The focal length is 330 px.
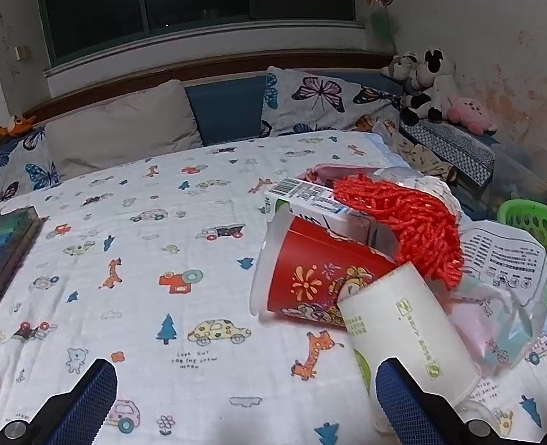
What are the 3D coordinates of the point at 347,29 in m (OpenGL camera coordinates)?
(0.508, 1.296, -1.864)

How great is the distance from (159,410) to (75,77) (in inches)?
84.00

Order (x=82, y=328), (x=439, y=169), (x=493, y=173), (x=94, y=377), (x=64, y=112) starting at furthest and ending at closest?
(x=64, y=112) > (x=439, y=169) > (x=493, y=173) > (x=82, y=328) > (x=94, y=377)

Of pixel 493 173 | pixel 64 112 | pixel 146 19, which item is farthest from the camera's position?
pixel 146 19

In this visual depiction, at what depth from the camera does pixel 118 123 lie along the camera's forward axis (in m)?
1.10

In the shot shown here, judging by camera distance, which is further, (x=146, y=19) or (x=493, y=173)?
(x=146, y=19)

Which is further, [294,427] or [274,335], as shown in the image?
[274,335]

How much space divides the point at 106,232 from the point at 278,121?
3.207 feet

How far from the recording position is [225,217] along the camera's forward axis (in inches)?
16.03

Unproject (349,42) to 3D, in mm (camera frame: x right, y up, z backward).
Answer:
(520, 1213, -1902)

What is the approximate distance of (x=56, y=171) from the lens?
3.536 feet

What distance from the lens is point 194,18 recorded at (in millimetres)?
1764

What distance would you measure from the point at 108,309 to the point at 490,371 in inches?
13.82

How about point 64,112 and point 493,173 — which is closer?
point 493,173

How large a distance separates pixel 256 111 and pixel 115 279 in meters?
1.12

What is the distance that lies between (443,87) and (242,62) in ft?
3.09

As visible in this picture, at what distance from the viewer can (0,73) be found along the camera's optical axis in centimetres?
105.2

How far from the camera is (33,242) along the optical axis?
40.7 cm

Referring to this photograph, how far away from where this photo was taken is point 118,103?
112.0 centimetres

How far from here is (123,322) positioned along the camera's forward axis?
0.874ft

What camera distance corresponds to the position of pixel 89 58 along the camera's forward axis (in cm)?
161.8

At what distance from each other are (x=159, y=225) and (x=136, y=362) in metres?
0.21

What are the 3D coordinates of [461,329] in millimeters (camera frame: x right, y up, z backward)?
(143, -73, -206)
